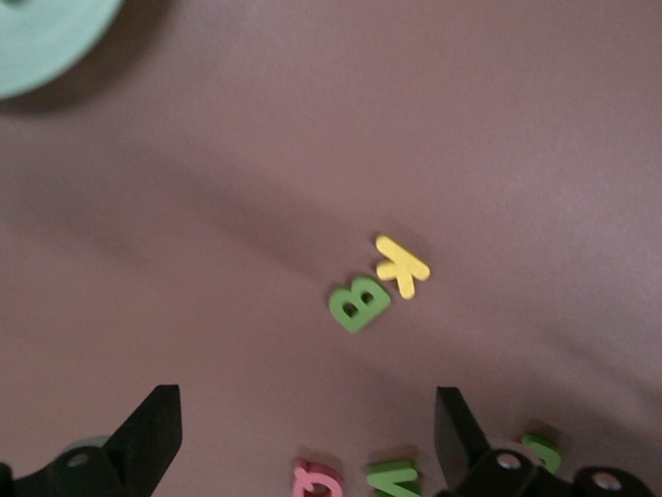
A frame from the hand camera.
the point at (218, 0) z distance from camera (centimetres) = 22.3
Euclidean the point at (585, 287)–the point at (218, 0) (centimetres) = 24.6
the point at (491, 58) z-depth (centimetres) = 22.0
farther from lens, the point at (519, 469) or the point at (528, 321) = point at (528, 321)
d(the point at (98, 309), the point at (519, 469)) (centimetres) = 25.4
distance from camera to the point at (204, 8) (centimetres) = 22.5
